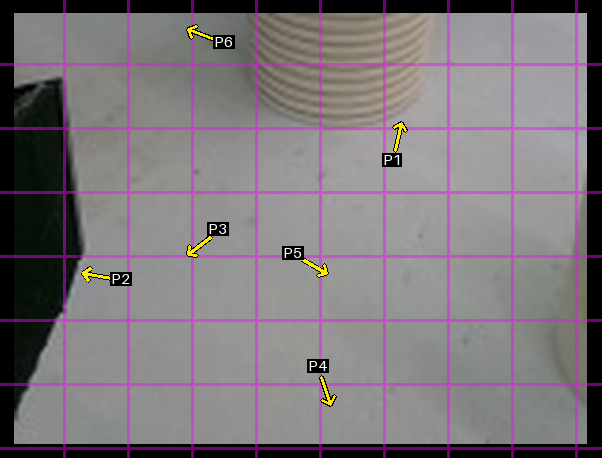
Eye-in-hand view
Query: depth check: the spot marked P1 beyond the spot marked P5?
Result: Yes.
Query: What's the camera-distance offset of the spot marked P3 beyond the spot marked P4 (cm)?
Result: 3.7 centimeters.
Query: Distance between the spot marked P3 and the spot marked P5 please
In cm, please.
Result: 4.5 centimeters.
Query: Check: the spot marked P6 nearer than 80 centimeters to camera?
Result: Yes.
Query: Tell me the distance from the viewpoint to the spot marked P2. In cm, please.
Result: 25.6 centimeters.
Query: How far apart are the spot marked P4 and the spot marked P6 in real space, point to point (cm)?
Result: 19.3 centimeters.
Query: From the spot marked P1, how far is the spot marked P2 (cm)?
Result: 13.0 centimeters.
